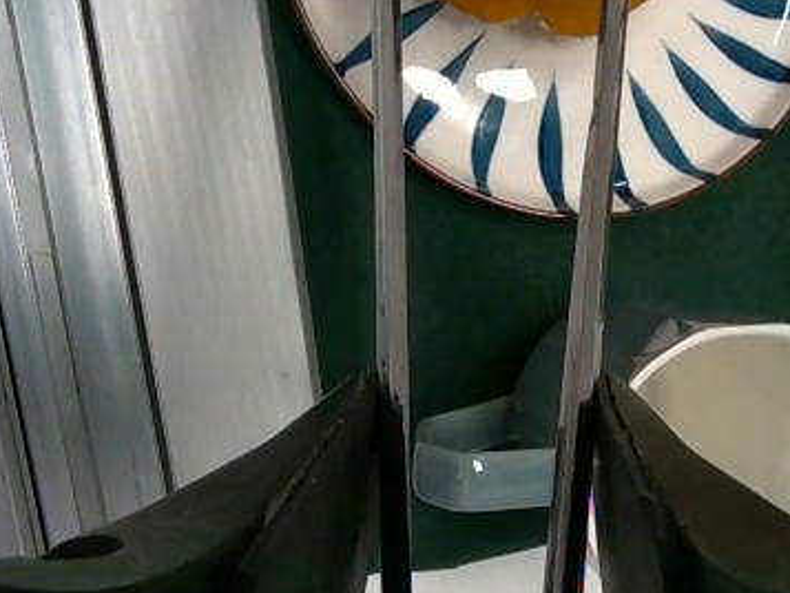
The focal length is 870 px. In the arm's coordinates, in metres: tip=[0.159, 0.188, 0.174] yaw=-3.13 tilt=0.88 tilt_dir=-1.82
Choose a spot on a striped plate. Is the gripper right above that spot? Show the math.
Striped plate: pixel (729, 43)
Going straight down, the gripper lands at: (374, 319)
Offset right in the image ≈ 0.128 m
Offset up in the image ≈ 0.101 m
Image right, in the arm's axes = (cos(yaw), sin(yaw)) = (cos(-3.13), sin(-3.13)) = (-1.000, -0.012)
Image up, in the arm's axes = (-sin(yaw), cos(yaw)) = (0.012, -1.000)
Move = offset right * image right + offset up * image up = 0.128 * (-1.000, -0.012) + 0.101 * (0.012, -1.000) = (-0.127, -0.103) m
New position = tip + move = (0.159, 0.188) + (-0.127, -0.103) = (0.032, 0.085) m
Length of the move = sqrt((-0.127)^2 + (-0.103)^2) = 0.164 m
Lined up (within 0.02 m)? 0.164 >= 0.02, so no
